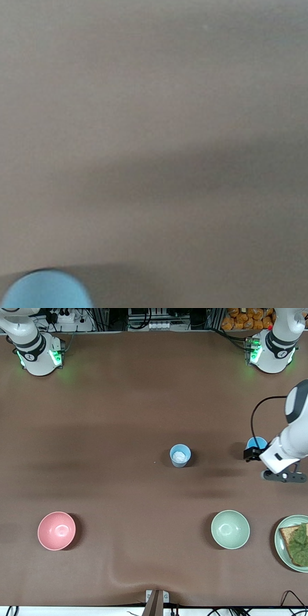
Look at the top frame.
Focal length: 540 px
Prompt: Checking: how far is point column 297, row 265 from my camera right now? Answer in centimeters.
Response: Looks like 38.1 cm.

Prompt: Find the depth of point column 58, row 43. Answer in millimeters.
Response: Maybe 314 mm.

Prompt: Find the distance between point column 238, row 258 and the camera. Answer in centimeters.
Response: Maybe 37.2 cm.

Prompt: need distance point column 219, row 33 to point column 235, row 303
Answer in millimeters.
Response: Close to 185 mm.

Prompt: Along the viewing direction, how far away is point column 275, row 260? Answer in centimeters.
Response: Somewhere near 37.7 cm.

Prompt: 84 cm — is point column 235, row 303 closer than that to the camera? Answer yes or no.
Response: Yes.

